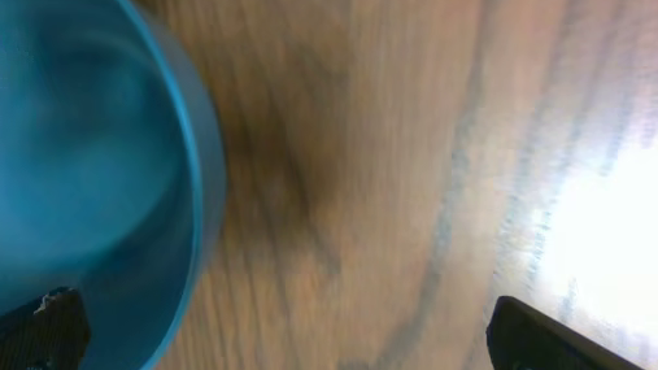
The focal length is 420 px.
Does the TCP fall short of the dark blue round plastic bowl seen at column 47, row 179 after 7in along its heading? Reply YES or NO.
NO
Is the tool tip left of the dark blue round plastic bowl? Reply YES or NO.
NO
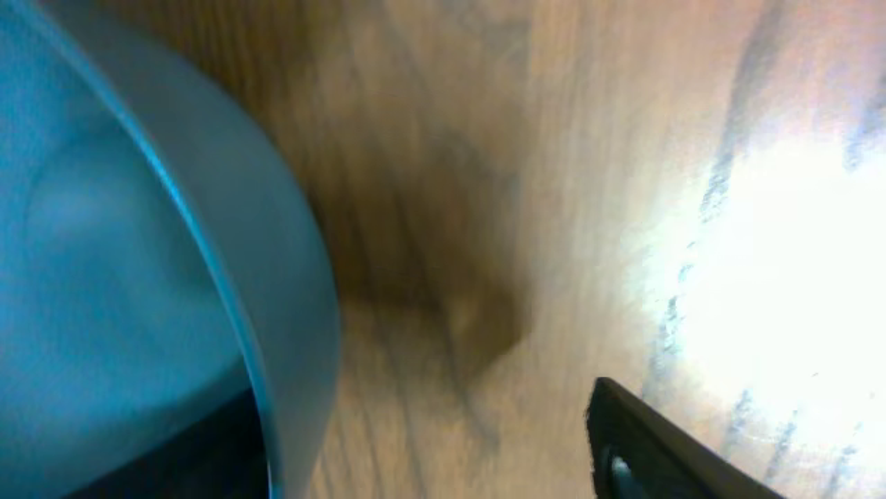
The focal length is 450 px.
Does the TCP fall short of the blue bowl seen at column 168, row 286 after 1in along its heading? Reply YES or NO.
YES
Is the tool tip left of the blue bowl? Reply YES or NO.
NO
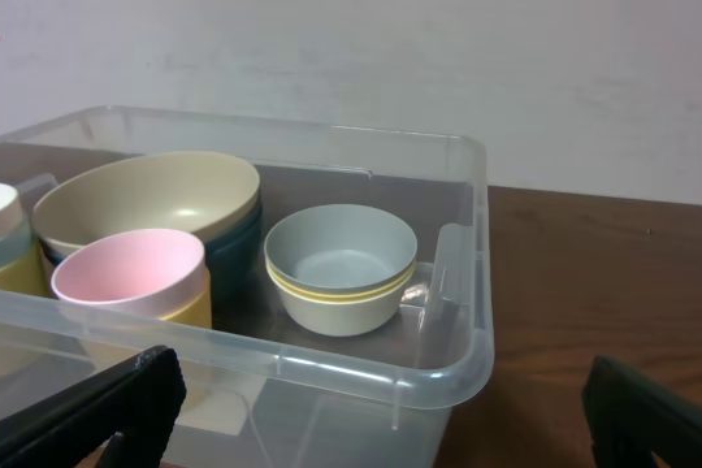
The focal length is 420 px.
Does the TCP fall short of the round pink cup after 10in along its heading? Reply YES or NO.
NO
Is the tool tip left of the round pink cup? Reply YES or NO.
NO
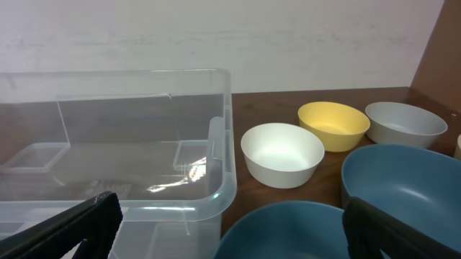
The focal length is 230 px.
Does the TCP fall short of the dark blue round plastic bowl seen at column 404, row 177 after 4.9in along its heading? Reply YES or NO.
YES
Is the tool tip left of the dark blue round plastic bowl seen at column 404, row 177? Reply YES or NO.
YES
